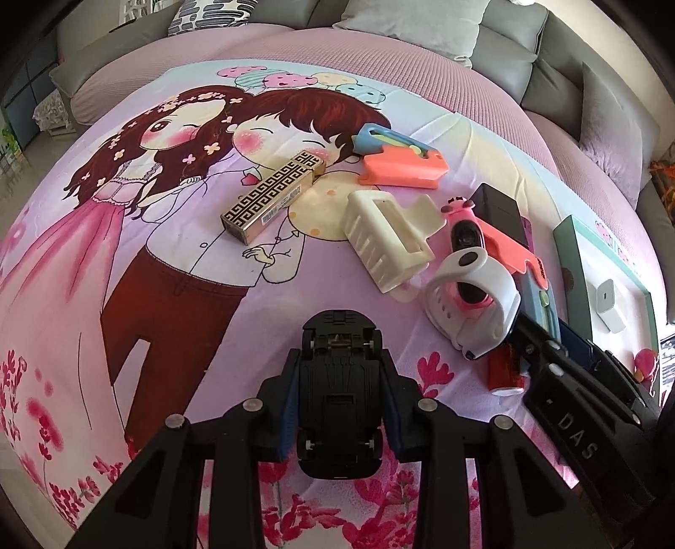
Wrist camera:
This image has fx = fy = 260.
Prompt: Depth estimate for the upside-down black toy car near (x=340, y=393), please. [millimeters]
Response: 95mm

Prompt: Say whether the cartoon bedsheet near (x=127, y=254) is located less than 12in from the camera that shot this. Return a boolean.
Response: true

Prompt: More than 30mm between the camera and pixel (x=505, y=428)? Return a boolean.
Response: true

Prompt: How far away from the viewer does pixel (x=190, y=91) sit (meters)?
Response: 0.196m

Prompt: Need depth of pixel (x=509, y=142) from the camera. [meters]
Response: 0.289m

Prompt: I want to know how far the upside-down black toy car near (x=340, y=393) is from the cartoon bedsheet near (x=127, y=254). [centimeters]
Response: 15.1cm

